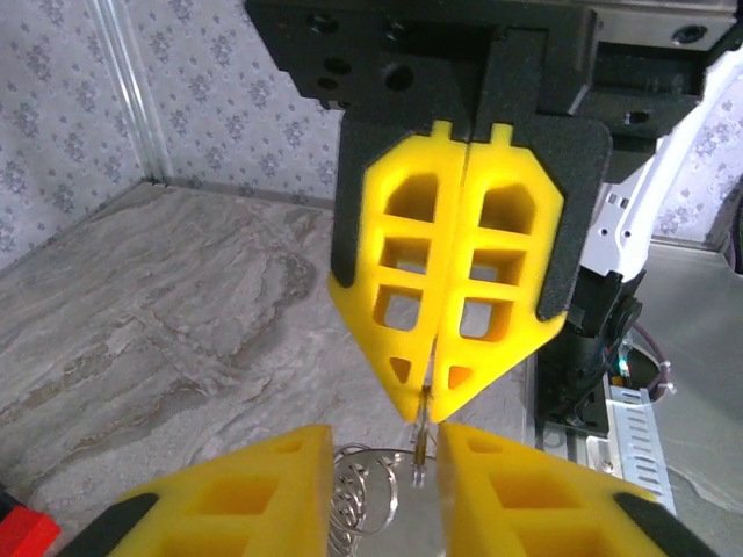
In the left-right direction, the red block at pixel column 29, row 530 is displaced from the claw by 26.9 cm to the left.
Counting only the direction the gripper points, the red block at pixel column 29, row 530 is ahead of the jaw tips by 15.7 cm.
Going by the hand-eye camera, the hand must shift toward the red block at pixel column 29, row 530 down.
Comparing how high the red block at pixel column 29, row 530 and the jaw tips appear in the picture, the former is lower.
